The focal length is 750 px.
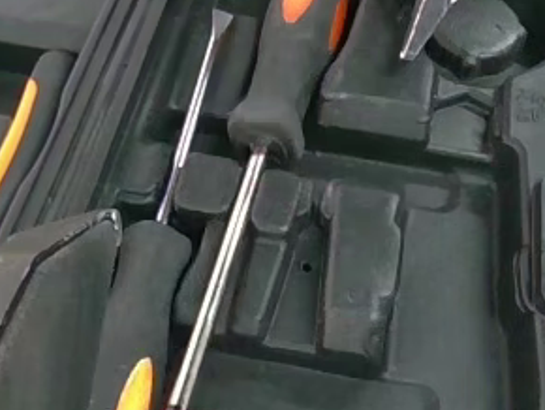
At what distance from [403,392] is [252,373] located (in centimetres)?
4.0

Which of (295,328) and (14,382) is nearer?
(14,382)

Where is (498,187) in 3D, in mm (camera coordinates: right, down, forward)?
(69, -5, 223)

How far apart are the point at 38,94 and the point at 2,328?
0.17 meters

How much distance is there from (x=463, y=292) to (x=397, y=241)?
0.089 ft

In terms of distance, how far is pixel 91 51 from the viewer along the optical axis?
22.9 cm

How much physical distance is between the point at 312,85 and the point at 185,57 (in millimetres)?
44

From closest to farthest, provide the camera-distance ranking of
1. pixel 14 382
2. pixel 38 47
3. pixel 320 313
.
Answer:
pixel 14 382 → pixel 320 313 → pixel 38 47

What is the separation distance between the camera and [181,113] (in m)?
0.23

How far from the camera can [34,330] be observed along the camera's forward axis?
2.95 inches

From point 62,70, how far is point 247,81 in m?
0.06

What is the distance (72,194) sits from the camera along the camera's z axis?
205 mm

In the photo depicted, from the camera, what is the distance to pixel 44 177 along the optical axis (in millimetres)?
207

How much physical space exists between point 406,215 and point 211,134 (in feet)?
0.22

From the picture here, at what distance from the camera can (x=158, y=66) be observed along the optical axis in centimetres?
23.4

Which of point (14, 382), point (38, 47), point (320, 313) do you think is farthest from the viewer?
point (38, 47)

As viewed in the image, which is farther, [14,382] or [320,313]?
[320,313]

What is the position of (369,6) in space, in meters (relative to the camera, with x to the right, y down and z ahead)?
(0.033, -0.067, 0.249)

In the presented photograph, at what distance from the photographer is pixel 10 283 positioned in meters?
0.08

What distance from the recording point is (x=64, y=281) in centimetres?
8.4

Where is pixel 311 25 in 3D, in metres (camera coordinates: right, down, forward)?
(0.013, -0.059, 0.242)

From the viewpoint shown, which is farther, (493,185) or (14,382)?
(493,185)

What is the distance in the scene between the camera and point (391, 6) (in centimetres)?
24.8
